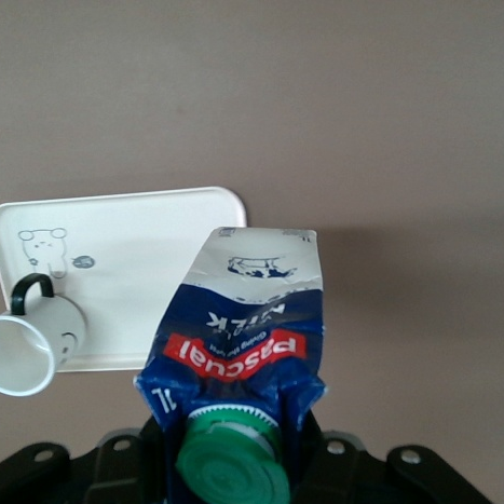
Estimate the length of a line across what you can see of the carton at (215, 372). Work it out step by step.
Physical size ≈ 5.9 cm
Opposite edges: (139, 372), (318, 372)
Size in pixels = 318 - 139 = 179 px
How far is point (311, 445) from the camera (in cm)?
11.8
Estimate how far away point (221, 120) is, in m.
0.456
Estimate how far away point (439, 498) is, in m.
0.094
